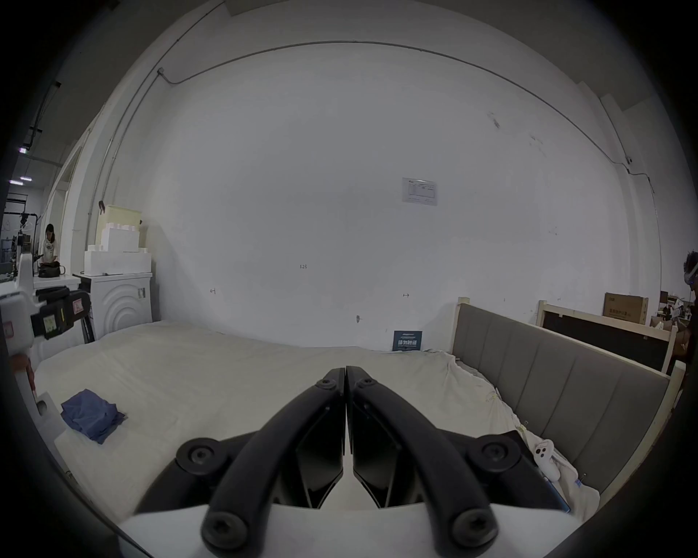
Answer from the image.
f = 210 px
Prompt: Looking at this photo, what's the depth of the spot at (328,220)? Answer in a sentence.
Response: Relative to the camera, the spot at (328,220) sits at a depth of 116.9 cm.

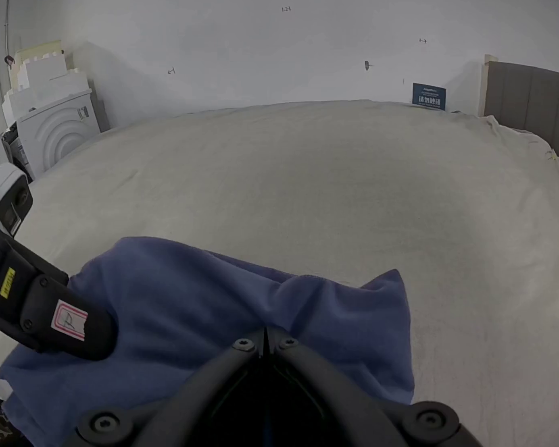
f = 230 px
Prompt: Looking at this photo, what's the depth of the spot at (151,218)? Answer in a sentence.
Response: Relative to the camera, the spot at (151,218) sits at a depth of 23.8 cm.

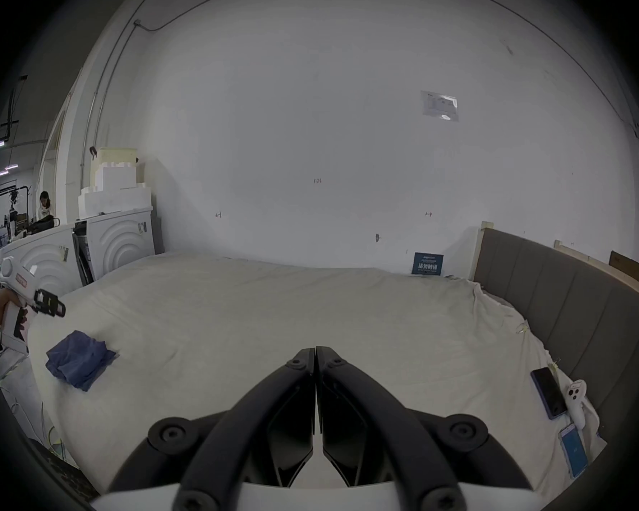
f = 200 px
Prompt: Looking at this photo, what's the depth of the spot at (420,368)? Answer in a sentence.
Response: Relative to the camera, the spot at (420,368) sits at a depth of 39.5 cm.

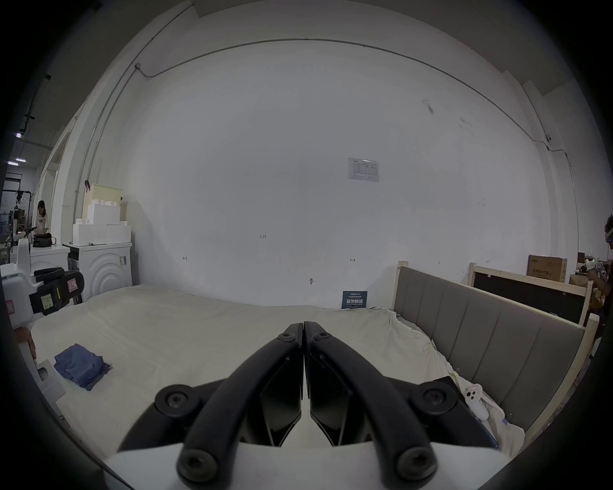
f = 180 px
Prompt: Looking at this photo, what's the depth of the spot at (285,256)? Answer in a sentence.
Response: Relative to the camera, the spot at (285,256) sits at a depth of 119.9 cm.

